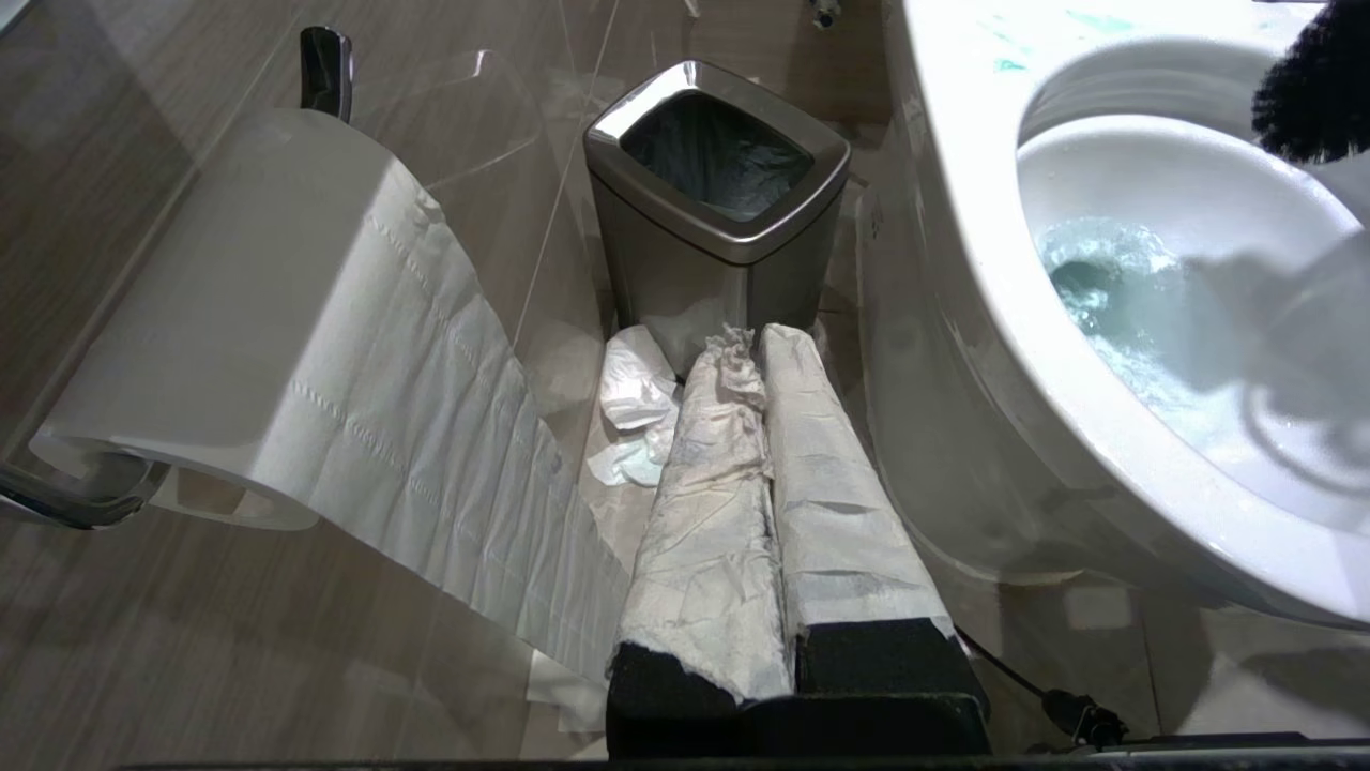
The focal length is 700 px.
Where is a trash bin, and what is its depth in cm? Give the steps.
Location: (715, 164)
Endpoints: (698, 62), (753, 328)
Size in pixels = √((753 − 698)² + (328 − 62)²) = 272 px
Actual size ≈ 28.7 cm
Depth = focal length × actual size ÷ size in pixels = 700 × 28.7 ÷ 272 = 73.9 cm
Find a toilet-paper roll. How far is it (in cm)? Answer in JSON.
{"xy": [302, 371], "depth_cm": 17.8}
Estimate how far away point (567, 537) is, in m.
0.386
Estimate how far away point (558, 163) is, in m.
0.643
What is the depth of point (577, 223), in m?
0.723
